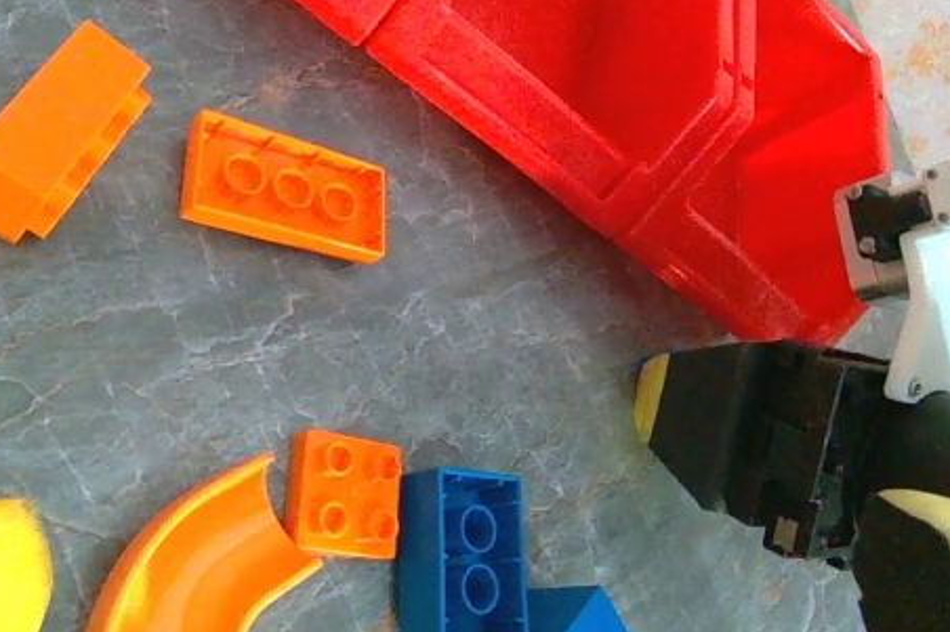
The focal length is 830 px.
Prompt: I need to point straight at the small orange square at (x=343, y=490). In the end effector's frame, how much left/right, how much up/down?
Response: left by 2.8cm, then down by 9.1cm

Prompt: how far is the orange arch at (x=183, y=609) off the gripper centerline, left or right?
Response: left by 6.0cm

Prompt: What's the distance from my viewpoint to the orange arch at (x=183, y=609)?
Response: approximately 18.7cm

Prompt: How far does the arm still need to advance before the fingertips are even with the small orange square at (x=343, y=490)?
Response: approximately 10.4cm

